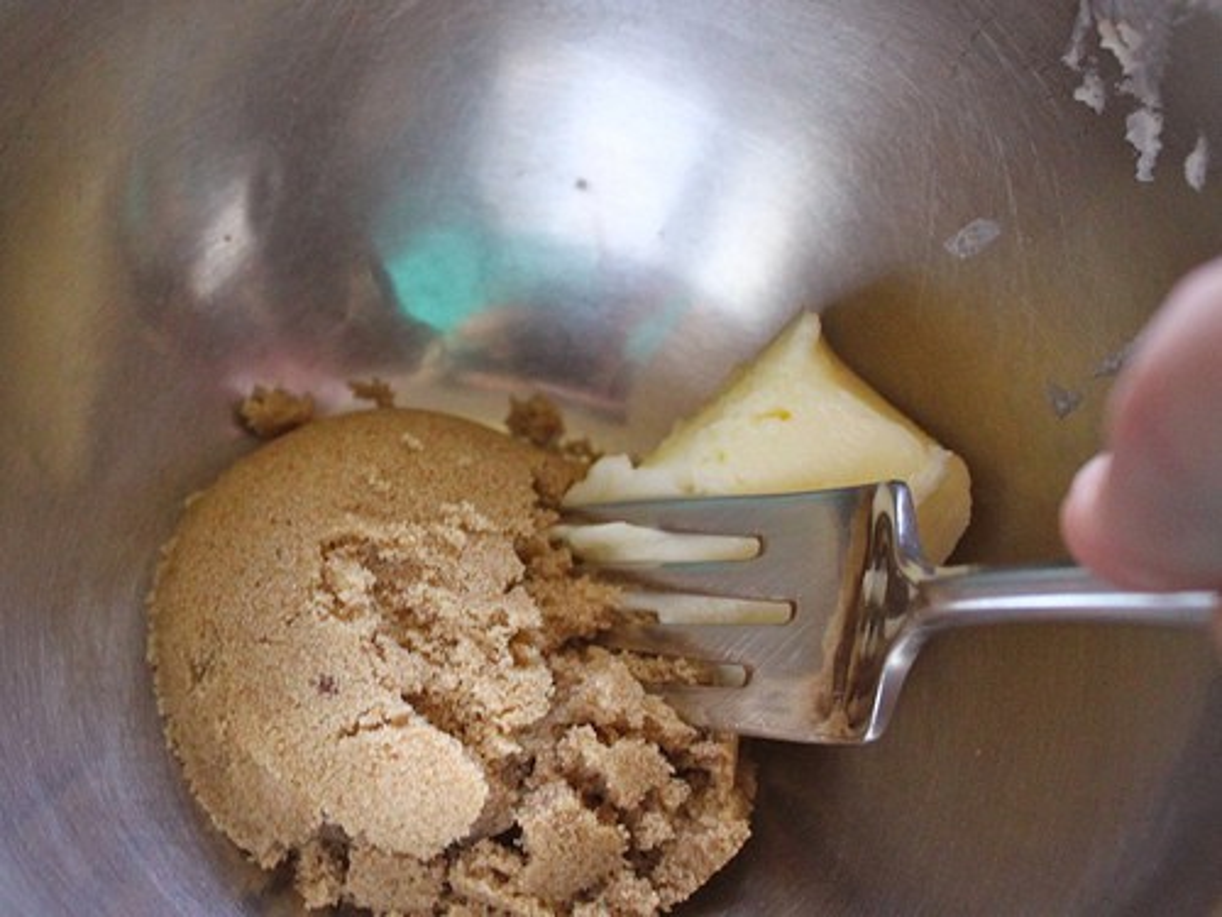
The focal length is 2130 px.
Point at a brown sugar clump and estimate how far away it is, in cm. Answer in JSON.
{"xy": [274, 412], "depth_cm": 25.3}
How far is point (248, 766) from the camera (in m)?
0.226
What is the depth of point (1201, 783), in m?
0.219
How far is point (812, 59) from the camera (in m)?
0.245
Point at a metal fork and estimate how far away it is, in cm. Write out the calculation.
Location: (824, 605)
Edge pixels: (575, 551), (1211, 615)
Size in the image = √((1211 − 575)² + (615 − 551)²) = 639 px
Real size ≈ 6.7 cm
Depth = focal length × real size ÷ size in the image = 2130 × 6.7 ÷ 639 = 22.3 cm
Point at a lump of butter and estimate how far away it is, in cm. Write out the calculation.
Location: (795, 441)
Edge pixels: (600, 460), (961, 460)
Size in the image = 961 − 600 = 361 px
Real size ≈ 4.1 cm
Depth = focal length × real size ÷ size in the image = 2130 × 4.1 ÷ 361 = 24.2 cm
